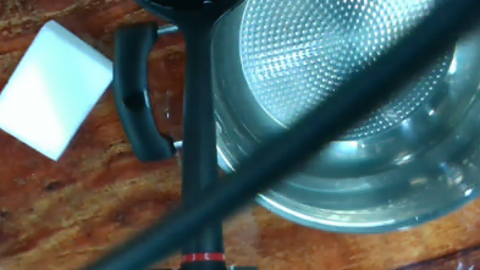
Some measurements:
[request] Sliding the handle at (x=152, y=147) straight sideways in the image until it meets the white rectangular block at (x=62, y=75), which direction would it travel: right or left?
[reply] left
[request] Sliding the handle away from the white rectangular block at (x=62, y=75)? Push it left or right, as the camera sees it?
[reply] right
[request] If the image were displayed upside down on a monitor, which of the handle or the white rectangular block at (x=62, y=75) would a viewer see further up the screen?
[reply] the handle
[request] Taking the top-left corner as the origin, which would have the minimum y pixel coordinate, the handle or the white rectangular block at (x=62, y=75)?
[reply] the white rectangular block
